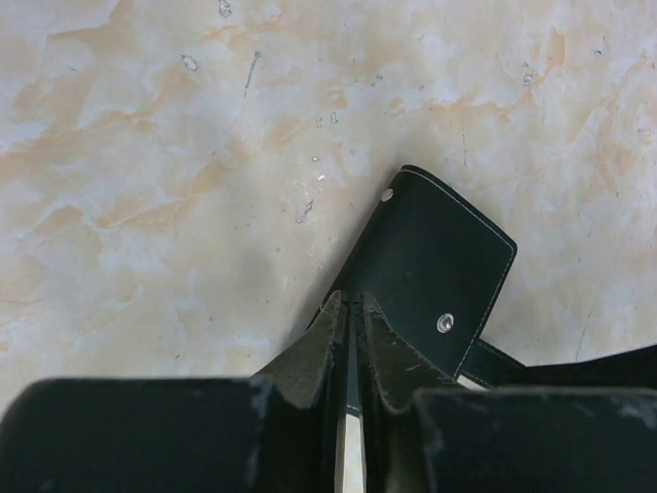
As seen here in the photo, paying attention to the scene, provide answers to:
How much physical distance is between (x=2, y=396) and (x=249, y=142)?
11.9 centimetres

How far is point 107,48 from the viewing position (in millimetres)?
149

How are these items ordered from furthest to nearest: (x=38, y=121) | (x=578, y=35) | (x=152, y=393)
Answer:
(x=578, y=35) > (x=38, y=121) > (x=152, y=393)

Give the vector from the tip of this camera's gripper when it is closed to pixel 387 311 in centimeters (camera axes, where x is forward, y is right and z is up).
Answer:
(3.5, 1.7, -0.8)

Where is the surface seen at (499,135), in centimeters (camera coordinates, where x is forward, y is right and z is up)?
(22.0, 8.7, 5.7)

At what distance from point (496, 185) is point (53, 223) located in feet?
0.631

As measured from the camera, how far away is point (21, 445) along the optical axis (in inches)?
1.26

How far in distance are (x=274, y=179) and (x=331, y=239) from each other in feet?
0.115

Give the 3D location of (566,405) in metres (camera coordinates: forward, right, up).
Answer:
(0.031, 0.017, -0.012)

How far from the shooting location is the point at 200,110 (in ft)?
0.534

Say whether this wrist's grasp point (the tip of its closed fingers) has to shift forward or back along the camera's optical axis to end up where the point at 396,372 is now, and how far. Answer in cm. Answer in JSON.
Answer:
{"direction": "back", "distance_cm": 6.7}

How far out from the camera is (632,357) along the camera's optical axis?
0.169 metres

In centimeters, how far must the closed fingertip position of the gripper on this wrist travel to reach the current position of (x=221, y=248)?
5.7

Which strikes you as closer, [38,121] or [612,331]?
[38,121]

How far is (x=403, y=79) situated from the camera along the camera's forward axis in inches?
7.67

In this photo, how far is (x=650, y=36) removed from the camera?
0.260 meters

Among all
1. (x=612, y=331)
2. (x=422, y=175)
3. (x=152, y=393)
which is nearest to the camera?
(x=152, y=393)

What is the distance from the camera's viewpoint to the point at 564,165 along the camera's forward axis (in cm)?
24.2

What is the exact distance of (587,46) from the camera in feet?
0.783

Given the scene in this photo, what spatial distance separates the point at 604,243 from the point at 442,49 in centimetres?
16.0

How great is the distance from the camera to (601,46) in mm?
243

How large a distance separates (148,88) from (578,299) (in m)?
0.253

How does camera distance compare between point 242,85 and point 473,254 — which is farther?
point 473,254

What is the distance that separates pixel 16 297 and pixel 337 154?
0.407 ft

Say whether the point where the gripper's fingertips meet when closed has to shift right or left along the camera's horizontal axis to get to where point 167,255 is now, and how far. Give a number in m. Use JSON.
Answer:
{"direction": "left", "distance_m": 0.066}

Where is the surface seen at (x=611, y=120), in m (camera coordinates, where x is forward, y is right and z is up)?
(0.254, 0.169, 0.075)

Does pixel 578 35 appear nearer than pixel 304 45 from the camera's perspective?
No
